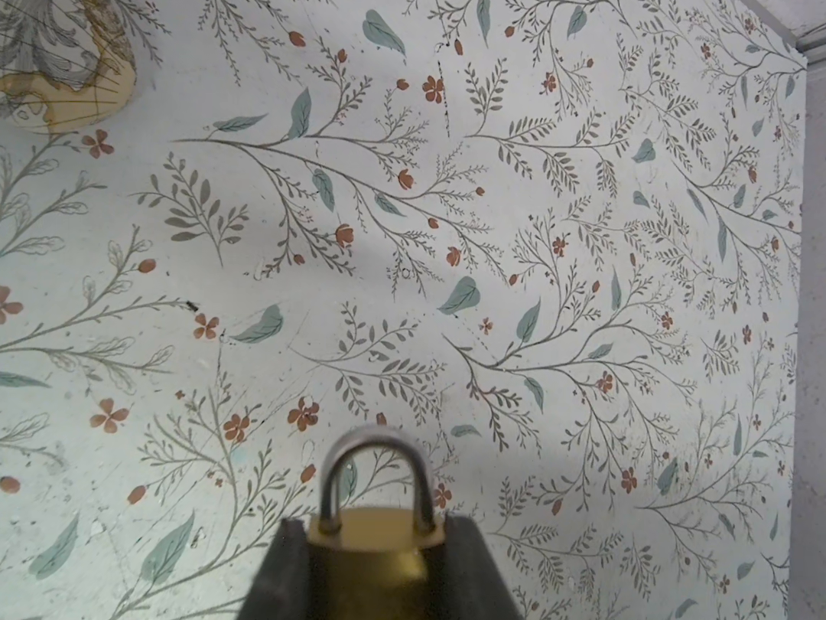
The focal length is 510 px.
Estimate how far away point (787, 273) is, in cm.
54.3
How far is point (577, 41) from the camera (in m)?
0.402
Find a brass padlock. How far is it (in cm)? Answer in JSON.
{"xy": [375, 617], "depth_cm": 7.1}
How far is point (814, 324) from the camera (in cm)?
58.3
